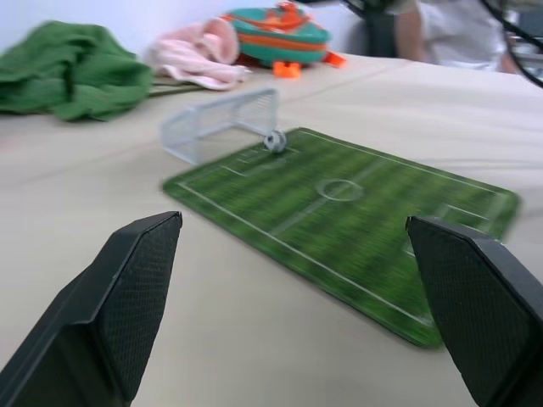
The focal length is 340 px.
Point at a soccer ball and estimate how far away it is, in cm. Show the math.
Position in the image: (276, 140)
Edges: (263, 141), (286, 141)
Size in pixels = 286 - 263 = 23 px
Physical size ≈ 2.4 cm
Distance from the camera = focal length · physical size / size in pixels = 340 · 2.4 / 23 = 35.5 cm
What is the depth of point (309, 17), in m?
0.799
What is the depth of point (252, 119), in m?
0.413
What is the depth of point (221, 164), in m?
0.323
